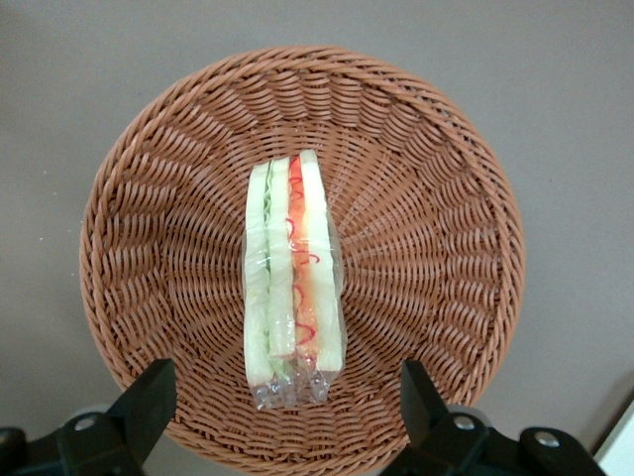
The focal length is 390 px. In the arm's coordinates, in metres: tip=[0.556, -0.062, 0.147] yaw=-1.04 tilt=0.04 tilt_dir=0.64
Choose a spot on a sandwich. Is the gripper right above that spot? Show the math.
Sandwich: pixel (293, 273)
Spot straight below the gripper: (294, 349)
Offset right in the image ≈ -0.001 m
Offset up in the image ≈ 0.031 m
Image right, in the arm's axes = (cos(yaw), sin(yaw)) = (cos(-1.04), sin(-1.04)) = (0.506, -0.862)
Image up, in the arm's axes = (-sin(yaw), cos(yaw)) = (0.862, 0.506)
Move = offset right · image right + offset up · image up = -0.001 · (0.506, -0.862) + 0.031 · (0.862, 0.506) = (0.026, 0.017) m
Goal = tip + move = (0.556, -0.062) + (0.026, 0.017) = (0.582, -0.045) m
Length of the move = √(0.026² + 0.017²) = 0.031 m
Lined up (within 0.02 m)? 0.031 ≥ 0.02, so no
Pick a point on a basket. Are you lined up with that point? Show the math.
Basket: pixel (436, 178)
Spot straight below the gripper: (294, 349)
Offset right in the image ≈ 0.096 m
Offset up in the image ≈ 0.083 m
Image right, in the arm's axes = (cos(yaw), sin(yaw)) = (cos(-1.04), sin(-1.04)) = (0.506, -0.862)
Image up, in the arm's axes = (-sin(yaw), cos(yaw)) = (0.862, 0.506)
Move = offset right · image right + offset up · image up = 0.096 · (0.506, -0.862) + 0.083 · (0.862, 0.506) = (0.120, -0.041) m
Goal = tip + move = (0.556, -0.062) + (0.120, -0.041) = (0.676, -0.103) m
Length of the move = √(0.120² + (-0.041)²) = 0.127 m
Lined up (within 0.02 m)? 0.127 ≥ 0.02, so no
